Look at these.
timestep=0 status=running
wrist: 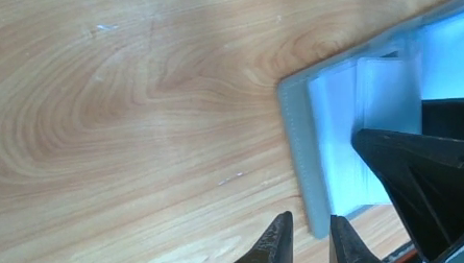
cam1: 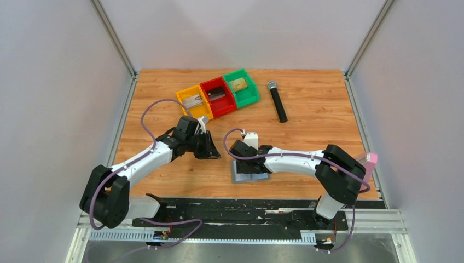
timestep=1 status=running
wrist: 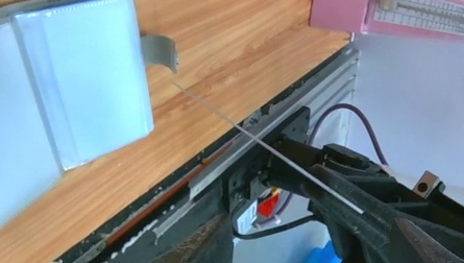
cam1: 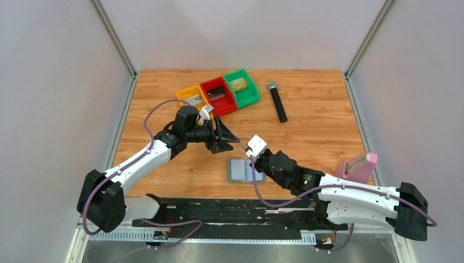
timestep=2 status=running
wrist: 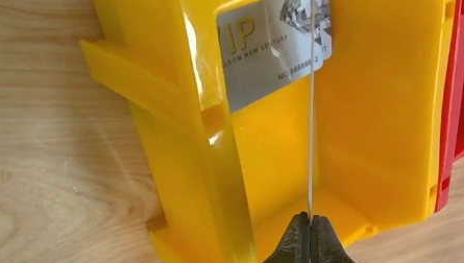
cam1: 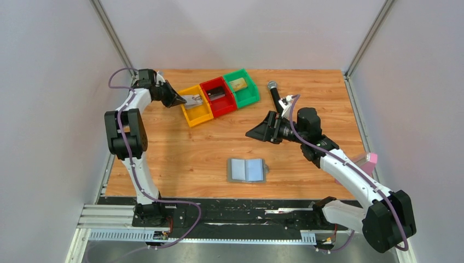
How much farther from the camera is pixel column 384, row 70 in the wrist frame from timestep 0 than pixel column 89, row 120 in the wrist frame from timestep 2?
4.8 cm.
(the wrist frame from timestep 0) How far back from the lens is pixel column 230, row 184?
22.4 cm.
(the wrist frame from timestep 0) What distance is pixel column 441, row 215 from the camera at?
19.4 cm.
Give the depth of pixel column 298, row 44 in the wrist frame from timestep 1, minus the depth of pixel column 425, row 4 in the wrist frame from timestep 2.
38.6 cm.
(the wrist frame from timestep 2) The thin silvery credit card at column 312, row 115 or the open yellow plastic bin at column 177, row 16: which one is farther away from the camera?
The thin silvery credit card.
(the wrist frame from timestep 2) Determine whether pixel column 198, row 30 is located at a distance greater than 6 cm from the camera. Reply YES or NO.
YES.
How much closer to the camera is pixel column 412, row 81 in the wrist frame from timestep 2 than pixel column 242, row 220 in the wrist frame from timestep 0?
4.6 cm.
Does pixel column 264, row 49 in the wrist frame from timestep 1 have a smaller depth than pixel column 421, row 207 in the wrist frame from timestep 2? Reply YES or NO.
NO.
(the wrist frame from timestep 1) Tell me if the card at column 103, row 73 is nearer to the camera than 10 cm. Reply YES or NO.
NO.
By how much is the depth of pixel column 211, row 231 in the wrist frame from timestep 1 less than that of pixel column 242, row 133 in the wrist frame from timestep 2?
10.3 cm.
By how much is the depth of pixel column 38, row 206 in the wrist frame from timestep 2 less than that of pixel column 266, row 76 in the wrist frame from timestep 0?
3.1 cm.
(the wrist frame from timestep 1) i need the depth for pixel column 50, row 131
28.0 cm.
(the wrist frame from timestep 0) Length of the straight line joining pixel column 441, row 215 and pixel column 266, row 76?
10.5 cm.
